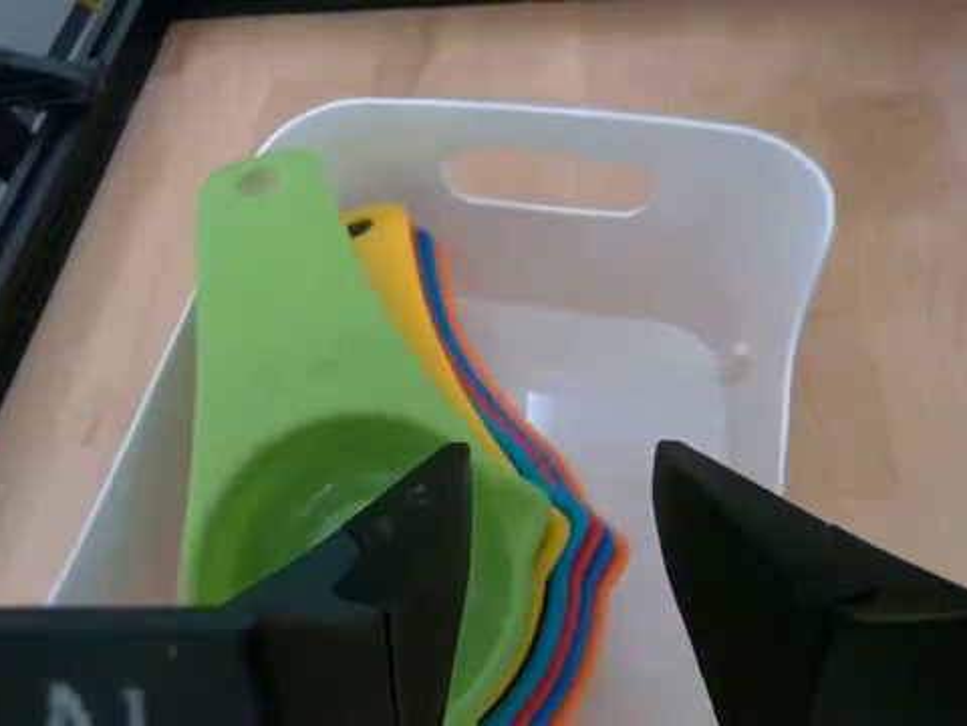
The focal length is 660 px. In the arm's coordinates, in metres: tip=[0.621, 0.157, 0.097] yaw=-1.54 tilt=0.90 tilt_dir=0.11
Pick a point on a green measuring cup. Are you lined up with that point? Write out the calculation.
Green measuring cup: pixel (323, 412)
Going straight down, the gripper lands at: (567, 507)
Offset right in the picture ≈ -0.041 m
Offset up in the picture ≈ 0.010 m
Picture right, in the arm's axes = (cos(yaw), sin(yaw)) = (cos(-1.54), sin(-1.54)) = (0.031, -1.000)
Picture up, in the arm's axes = (-sin(yaw), cos(yaw)) = (1.000, 0.031)
Move = offset right · picture right + offset up · picture up = -0.041 · (0.031, -1.000) + 0.010 · (1.000, 0.031) = (0.009, 0.041) m
Target = tip + move = (0.621, 0.157) + (0.009, 0.041) = (0.630, 0.198) m
Distance to move = √(0.009² + 0.041²) = 0.042 m
Lined up (within 0.02 m)? 0.042 ≥ 0.02, so no
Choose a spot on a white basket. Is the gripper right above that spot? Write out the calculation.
White basket: pixel (631, 311)
Going straight down, the gripper lands at: (567, 507)
Offset right in the picture ≈ 0.024 m
Offset up in the picture ≈ 0.088 m
Picture right, in the arm's axes = (cos(yaw), sin(yaw)) = (cos(-1.54), sin(-1.54)) = (0.031, -1.000)
Picture up, in the arm's axes = (-sin(yaw), cos(yaw)) = (1.000, 0.031)
Move = offset right · picture right + offset up · picture up = 0.024 · (0.031, -1.000) + 0.088 · (1.000, 0.031) = (0.089, -0.021) m
Target = tip + move = (0.621, 0.157) + (0.089, -0.021) = (0.710, 0.136) m
Distance to move = √(0.089² + (-0.021)²) = 0.091 m
Lined up (within 0.02 m)? 0.091 ≥ 0.02, so no
